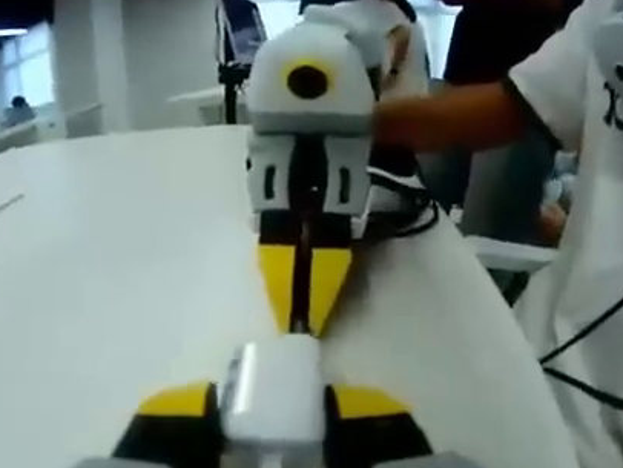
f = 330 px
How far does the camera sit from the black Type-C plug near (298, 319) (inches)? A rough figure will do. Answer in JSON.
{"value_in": 6}

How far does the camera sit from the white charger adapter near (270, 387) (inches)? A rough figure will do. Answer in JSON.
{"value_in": 4}

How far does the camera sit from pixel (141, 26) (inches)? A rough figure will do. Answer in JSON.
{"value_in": 142}

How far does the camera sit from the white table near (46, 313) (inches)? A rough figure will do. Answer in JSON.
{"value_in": 6}

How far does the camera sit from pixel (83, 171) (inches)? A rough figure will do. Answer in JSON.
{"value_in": 17}

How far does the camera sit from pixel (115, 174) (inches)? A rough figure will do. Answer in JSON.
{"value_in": 16}

